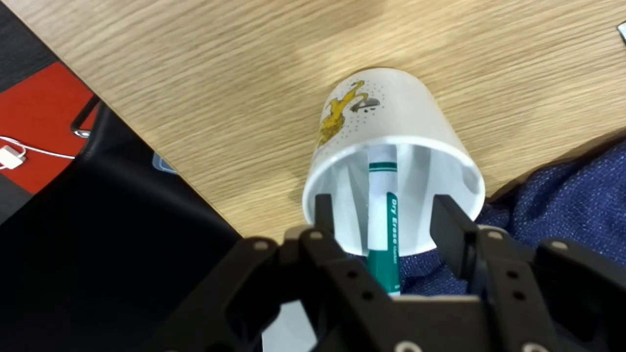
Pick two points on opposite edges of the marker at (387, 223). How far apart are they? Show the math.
Real size ≈ 1.8 cm
Opposite edges: (368, 224), (398, 223)
Size in pixels = sqrt((398 - 368)^2 + (224 - 223)^2) = 30 px
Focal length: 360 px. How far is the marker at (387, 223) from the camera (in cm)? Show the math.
Distance from the camera = focal length * real size / size in pixels = 360 * 1.8 / 30 = 21.6 cm
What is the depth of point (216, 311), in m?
0.09
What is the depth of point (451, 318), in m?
0.09
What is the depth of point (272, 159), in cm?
28.8
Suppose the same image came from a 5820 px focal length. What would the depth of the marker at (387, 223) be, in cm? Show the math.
Distance from the camera = focal length * real size / size in pixels = 5820 * 1.8 / 30 = 349.2 cm
